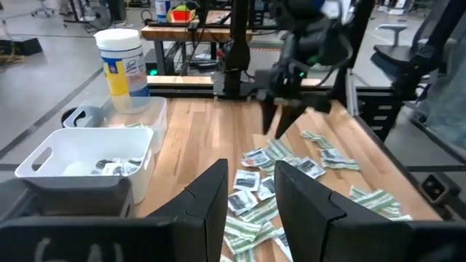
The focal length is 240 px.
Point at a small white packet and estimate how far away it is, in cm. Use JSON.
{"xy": [246, 182], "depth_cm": 47.3}
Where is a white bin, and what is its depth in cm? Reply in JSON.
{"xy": [80, 145], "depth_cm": 48.5}
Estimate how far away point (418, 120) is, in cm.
235.3
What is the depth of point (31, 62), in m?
3.235
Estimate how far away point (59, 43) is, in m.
3.994
